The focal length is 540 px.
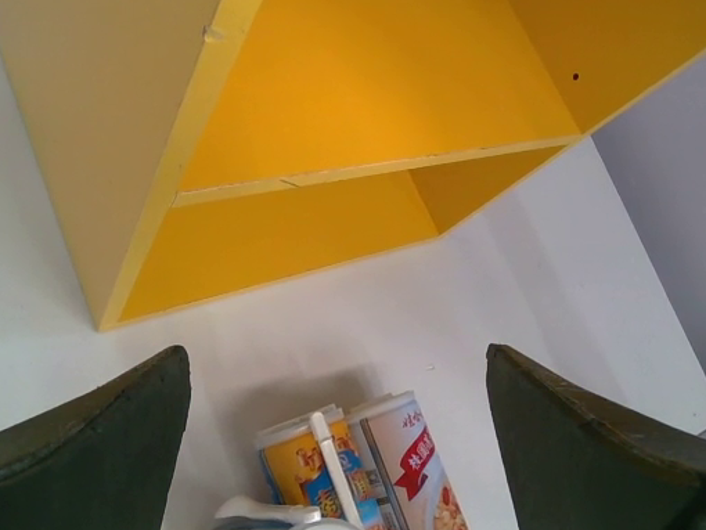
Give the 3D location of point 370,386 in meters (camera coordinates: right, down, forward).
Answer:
(0.015, 0.105, 0.458)

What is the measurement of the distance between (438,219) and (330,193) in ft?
0.389

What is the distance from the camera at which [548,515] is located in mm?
102

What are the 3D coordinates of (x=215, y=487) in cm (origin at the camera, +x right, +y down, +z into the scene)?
(-9.6, 15.5, 36.4)

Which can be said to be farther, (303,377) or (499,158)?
(499,158)

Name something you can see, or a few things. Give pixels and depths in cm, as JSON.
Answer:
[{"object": "white-red can", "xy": [417, 482], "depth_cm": 37.2}, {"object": "white spoon", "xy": [337, 472], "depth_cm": 33.8}]

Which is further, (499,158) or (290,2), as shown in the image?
(499,158)

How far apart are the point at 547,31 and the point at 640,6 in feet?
0.225

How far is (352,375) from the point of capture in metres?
0.453

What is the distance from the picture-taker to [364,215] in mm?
520

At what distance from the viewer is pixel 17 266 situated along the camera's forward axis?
358 millimetres

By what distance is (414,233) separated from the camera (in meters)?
0.543

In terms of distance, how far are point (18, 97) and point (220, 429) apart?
0.285 meters

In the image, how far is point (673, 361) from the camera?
0.697 m

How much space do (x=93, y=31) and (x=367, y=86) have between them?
0.144 metres

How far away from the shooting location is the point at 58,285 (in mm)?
366

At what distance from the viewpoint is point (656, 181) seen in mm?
802

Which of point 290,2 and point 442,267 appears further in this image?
point 442,267
